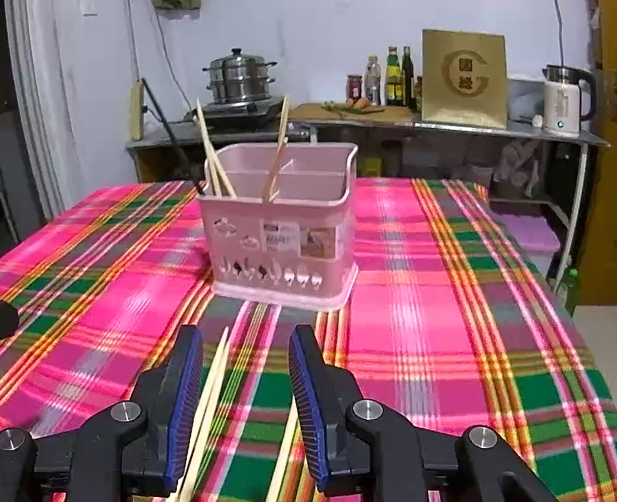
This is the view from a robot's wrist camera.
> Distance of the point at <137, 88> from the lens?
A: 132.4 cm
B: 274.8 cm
A
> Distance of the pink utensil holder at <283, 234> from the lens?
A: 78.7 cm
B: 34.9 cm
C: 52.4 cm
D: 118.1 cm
B
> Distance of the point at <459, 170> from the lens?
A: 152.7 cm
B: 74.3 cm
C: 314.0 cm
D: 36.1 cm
A
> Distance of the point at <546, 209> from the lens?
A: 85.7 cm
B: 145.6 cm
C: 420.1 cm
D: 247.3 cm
B
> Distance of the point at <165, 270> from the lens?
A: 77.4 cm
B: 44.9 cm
B
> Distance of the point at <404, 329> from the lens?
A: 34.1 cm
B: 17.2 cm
A
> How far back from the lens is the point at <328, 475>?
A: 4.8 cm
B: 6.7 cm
B
